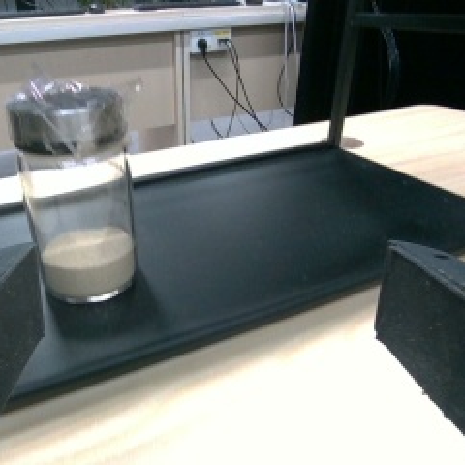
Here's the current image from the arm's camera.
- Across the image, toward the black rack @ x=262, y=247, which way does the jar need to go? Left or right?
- right
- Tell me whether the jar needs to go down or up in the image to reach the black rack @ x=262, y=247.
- down
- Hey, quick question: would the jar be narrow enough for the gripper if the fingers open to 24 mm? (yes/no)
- no
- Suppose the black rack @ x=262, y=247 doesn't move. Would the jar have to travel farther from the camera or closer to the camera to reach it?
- farther
